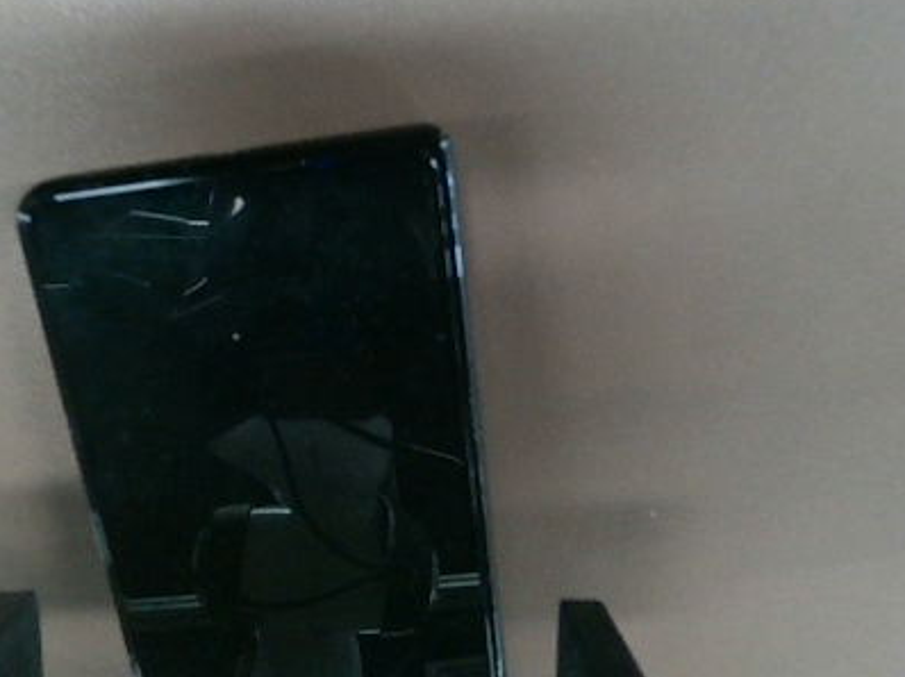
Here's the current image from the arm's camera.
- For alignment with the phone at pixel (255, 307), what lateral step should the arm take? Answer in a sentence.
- With respect to the gripper tips, the lateral displacement of the phone is 0.007 m left.
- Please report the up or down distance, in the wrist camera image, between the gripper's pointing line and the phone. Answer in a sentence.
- From the hand camera's perspective, the phone is offset from the gripper centerline by 0.061 m up.
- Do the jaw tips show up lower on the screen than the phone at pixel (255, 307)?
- Yes.
